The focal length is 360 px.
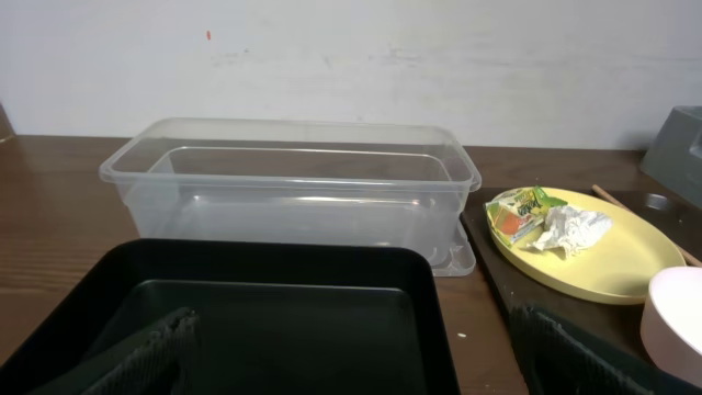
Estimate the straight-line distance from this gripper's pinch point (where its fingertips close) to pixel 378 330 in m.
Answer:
0.205

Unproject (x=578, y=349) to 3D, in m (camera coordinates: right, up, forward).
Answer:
(0.042, -0.028, 0.066)

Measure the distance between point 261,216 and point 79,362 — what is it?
0.166 metres

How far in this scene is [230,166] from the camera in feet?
1.363

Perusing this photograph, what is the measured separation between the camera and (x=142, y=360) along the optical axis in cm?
7.4

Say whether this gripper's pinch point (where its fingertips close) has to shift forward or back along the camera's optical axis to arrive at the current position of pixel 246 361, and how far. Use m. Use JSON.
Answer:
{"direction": "forward", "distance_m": 0.162}

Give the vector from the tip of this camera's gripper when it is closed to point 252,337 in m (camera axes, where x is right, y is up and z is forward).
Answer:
(-0.077, -0.075, 0.181)

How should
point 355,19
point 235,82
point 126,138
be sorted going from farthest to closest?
point 126,138
point 235,82
point 355,19

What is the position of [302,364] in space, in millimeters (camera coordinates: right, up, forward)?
(-37, -121, 258)

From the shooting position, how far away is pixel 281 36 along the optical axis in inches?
20.89

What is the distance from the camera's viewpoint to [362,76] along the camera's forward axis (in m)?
0.561

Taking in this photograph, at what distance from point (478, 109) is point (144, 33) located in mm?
533

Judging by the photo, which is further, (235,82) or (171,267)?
(235,82)

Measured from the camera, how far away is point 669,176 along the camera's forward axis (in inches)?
20.16

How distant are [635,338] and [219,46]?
0.606 m

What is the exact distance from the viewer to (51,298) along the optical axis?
30.5cm

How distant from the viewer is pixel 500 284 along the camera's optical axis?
0.334m

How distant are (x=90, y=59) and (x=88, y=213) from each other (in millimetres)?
282

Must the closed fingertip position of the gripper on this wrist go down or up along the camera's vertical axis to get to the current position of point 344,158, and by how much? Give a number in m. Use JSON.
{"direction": "up", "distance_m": 0.079}

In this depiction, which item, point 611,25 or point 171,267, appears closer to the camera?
point 171,267

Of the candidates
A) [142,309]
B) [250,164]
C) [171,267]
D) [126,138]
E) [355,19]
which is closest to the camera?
[142,309]

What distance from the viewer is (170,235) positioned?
32.3 cm

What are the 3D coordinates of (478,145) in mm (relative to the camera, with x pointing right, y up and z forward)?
(219, 93, 624)

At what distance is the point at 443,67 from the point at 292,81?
239mm

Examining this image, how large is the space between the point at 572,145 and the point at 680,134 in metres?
0.148

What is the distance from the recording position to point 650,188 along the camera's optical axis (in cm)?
51.2

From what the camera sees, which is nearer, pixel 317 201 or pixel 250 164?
pixel 317 201
